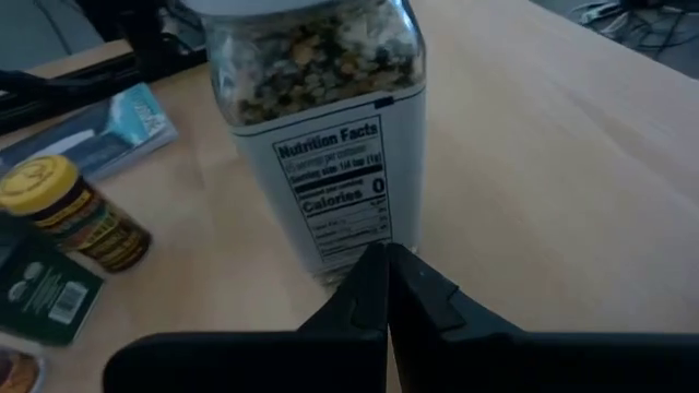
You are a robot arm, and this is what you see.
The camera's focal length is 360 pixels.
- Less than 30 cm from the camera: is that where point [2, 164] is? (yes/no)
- No.
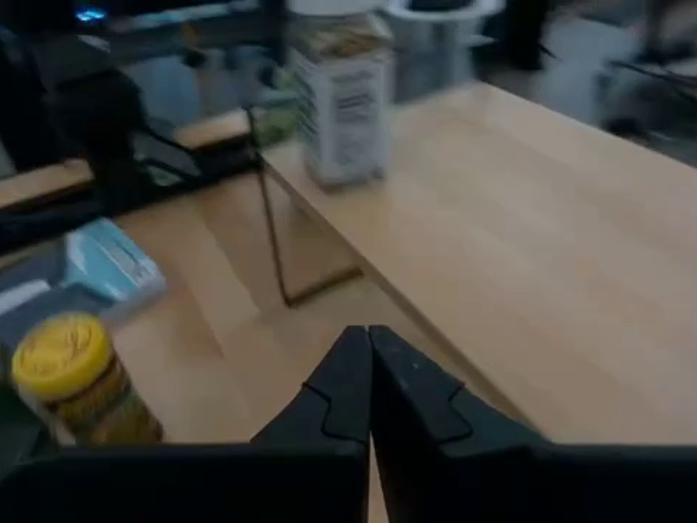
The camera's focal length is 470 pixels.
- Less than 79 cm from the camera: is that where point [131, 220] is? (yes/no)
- Yes.
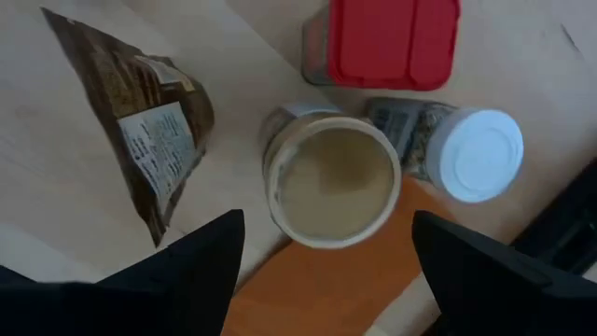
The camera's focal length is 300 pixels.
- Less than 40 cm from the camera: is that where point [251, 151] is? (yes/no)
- Yes.
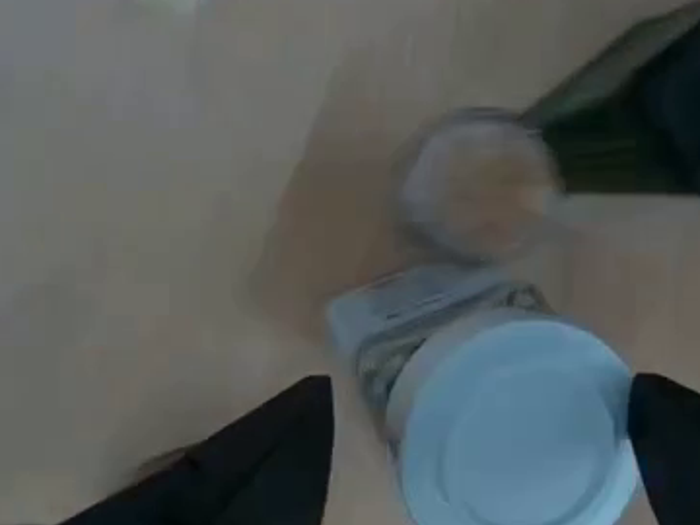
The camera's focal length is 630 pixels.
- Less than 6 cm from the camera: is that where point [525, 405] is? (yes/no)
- No.
